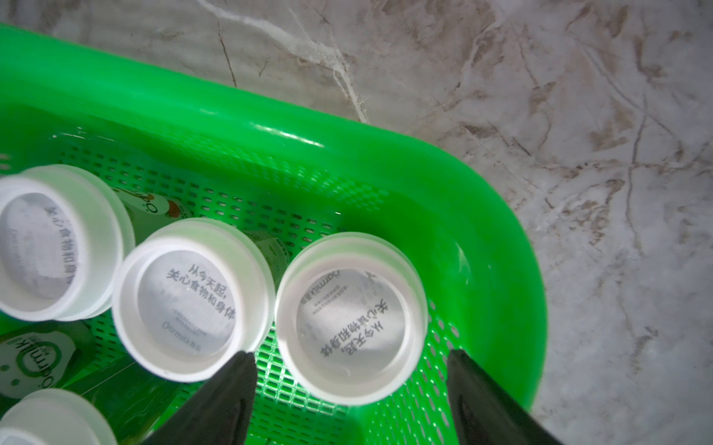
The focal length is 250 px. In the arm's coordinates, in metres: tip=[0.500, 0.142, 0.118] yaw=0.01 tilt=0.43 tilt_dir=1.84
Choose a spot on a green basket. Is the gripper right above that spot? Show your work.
Green basket: at (367, 172)
Going straight down, the gripper lands at: (357, 338)
Error right in the picture: about 0.006 m
Error up in the picture: about 0.067 m
Picture right, in the arm's axes = (cos(yaw), sin(yaw)) = (cos(0.01), sin(0.01)) = (1.000, 0.010)
Picture up, in the arm's axes = (-sin(yaw), cos(yaw)) = (-0.010, 1.000)
Move = error right * picture right + error up * picture up = 0.006 * (1.000, 0.010) + 0.067 * (-0.010, 1.000) = (0.005, 0.067) m
New position = tip + move = (0.500, 0.142) + (0.005, 0.067) = (0.505, 0.209) m
Distance to move = sqrt(0.005^2 + 0.067^2) = 0.067 m
Lined up (within 0.02 m)? 0.067 >= 0.02, so no
